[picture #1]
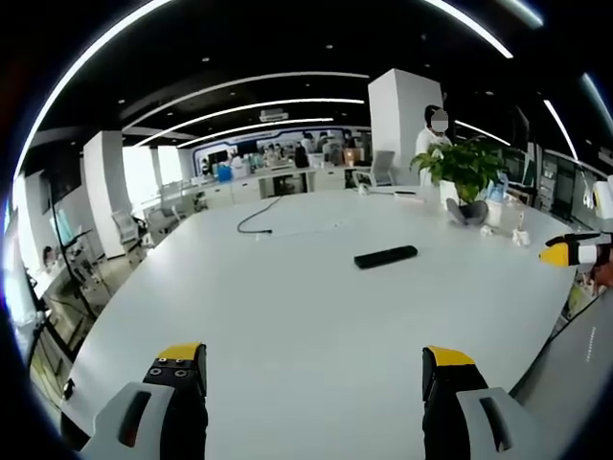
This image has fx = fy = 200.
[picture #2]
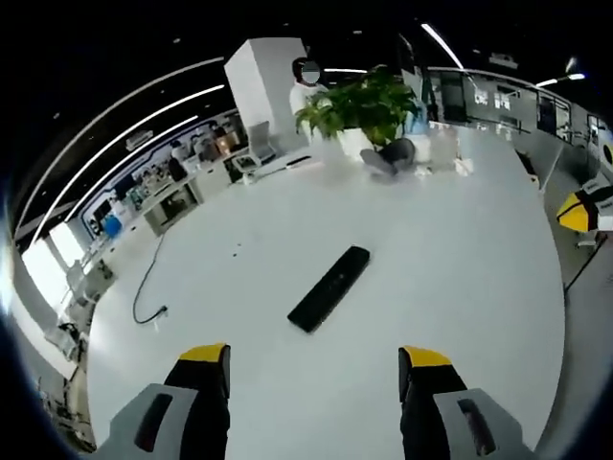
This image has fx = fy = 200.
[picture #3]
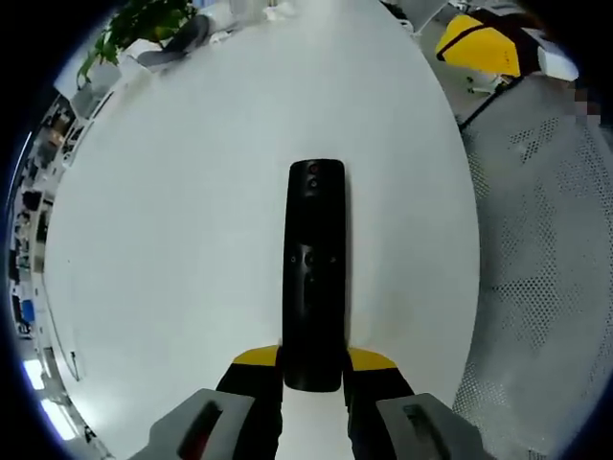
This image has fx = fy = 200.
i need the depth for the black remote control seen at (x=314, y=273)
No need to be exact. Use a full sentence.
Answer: Looking through the camera, the black remote control seen at (x=314, y=273) is about 0.1 meters away.
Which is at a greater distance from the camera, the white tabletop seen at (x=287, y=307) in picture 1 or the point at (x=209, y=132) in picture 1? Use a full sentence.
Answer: Of the white tabletop seen at (x=287, y=307) in picture 1 and the point at (x=209, y=132) in picture 1, the camera is farther from the point at (x=209, y=132) in picture 1.
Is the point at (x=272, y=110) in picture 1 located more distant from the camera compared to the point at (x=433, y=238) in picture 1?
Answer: Yep
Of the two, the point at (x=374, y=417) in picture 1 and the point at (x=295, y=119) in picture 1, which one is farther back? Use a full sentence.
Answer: Of the point at (x=374, y=417) in picture 1 and the point at (x=295, y=119) in picture 1, the camera is farther from the point at (x=295, y=119) in picture 1.
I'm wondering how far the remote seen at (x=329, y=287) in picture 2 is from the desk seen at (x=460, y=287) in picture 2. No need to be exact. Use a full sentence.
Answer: The remote seen at (x=329, y=287) in picture 2 lies at a distance from the desk seen at (x=460, y=287) in picture 2 of about 0.2 meters.
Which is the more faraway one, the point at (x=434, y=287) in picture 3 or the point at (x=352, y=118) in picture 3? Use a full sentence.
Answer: Between the point at (x=434, y=287) in picture 3 and the point at (x=352, y=118) in picture 3, the one lying at greater depth is the point at (x=352, y=118) in picture 3.
